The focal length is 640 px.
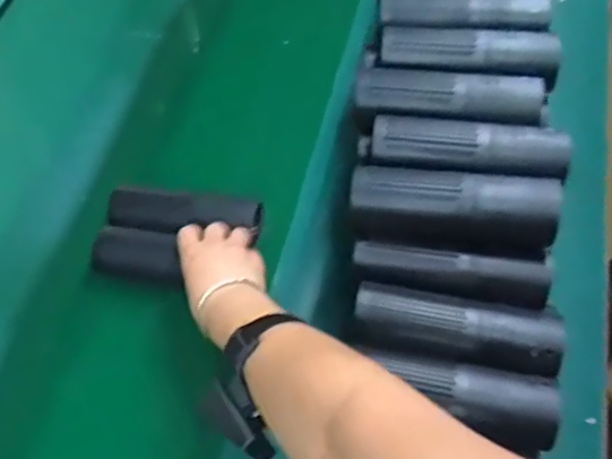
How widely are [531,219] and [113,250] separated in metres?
0.419

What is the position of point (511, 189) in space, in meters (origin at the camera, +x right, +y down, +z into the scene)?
(0.161, -0.031, 0.501)

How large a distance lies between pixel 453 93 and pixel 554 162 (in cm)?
10.5

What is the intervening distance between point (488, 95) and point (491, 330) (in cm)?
20.0

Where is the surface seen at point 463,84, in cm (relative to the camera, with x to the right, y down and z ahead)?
(13.6, -12.6, 55.6)

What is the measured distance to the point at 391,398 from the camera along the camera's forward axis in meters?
0.337

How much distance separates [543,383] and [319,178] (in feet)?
1.150

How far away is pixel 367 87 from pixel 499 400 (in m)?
0.301

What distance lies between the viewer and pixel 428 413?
0.325 meters

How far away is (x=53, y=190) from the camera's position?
3.208 feet

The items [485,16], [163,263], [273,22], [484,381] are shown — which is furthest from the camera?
[273,22]

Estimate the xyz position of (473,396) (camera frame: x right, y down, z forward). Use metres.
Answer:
(0.124, 0.123, 0.474)

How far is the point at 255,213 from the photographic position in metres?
0.688

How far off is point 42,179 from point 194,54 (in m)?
0.315

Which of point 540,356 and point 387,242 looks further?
point 387,242

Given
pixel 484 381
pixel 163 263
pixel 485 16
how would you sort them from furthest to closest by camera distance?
1. pixel 163 263
2. pixel 485 16
3. pixel 484 381

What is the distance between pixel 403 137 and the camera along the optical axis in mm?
544

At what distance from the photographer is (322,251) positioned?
69.9 centimetres

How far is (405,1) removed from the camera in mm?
633

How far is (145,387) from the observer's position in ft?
2.072

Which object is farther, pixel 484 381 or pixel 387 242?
pixel 387 242

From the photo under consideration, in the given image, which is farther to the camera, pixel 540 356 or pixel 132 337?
pixel 132 337

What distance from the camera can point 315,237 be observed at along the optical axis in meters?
0.705
